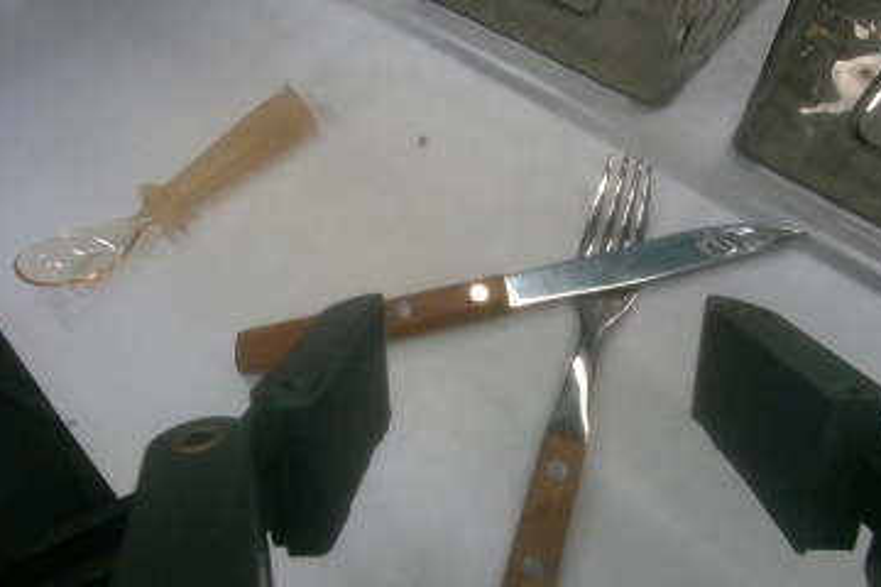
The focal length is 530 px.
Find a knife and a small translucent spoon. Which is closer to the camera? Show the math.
Knife: at (439, 309), depth ≈ 18.5 cm
Small translucent spoon: at (67, 260), depth ≈ 22.1 cm
Compare the depths: 18.5 < 22.1
Closer to the camera: knife
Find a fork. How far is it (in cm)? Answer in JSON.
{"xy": [617, 218], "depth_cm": 20.4}
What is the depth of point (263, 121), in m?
0.224
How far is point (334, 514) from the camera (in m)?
0.072
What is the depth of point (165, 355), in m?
0.198
